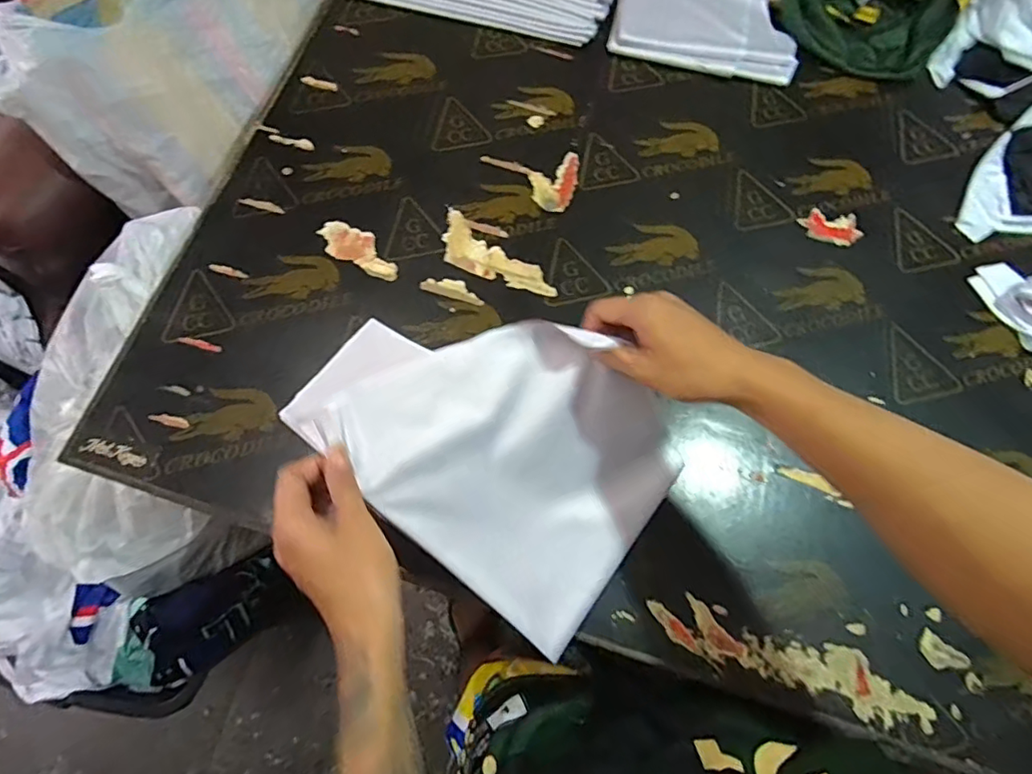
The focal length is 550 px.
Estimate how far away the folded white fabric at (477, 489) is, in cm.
47.4
